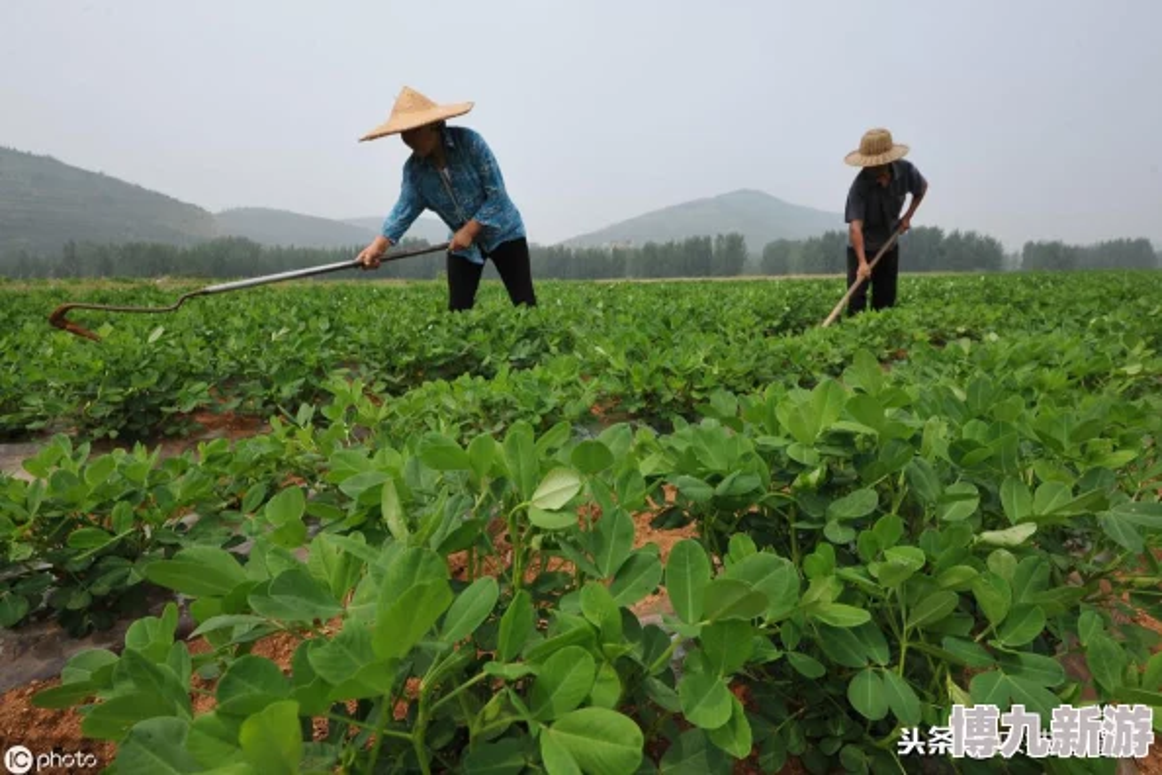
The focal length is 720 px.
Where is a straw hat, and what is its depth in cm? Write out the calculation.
Pixel: (415, 114)
Edges: (360, 137), (472, 102)
Apparent span = sqrt((472 - 360)^2 + (137 - 102)^2) = 117 px
True span: about 43.6 cm
Distance from the camera = focal length * true span / apparent span = 720 * 43.6 / 117 = 268.3 cm
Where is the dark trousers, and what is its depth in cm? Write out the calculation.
Pixel: (505, 267)
Edges: (448, 286), (531, 267)
Apparent span = sqrt((531 - 448)^2 + (286 - 267)^2) = 85 px
True span: about 34.7 cm
Distance from the camera = focal length * true span / apparent span = 720 * 34.7 / 85 = 293.9 cm
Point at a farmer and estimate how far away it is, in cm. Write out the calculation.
Pixel: (454, 198)
Edges: (400, 92), (515, 304)
Apparent span = sqrt((515 - 400)^2 + (304 - 92)^2) = 241 px
True span: about 92.7 cm
Distance from the camera = focal length * true span / apparent span = 720 * 92.7 / 241 = 276.9 cm
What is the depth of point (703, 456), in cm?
94.8
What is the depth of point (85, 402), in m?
1.873
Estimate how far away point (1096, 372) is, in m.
1.590
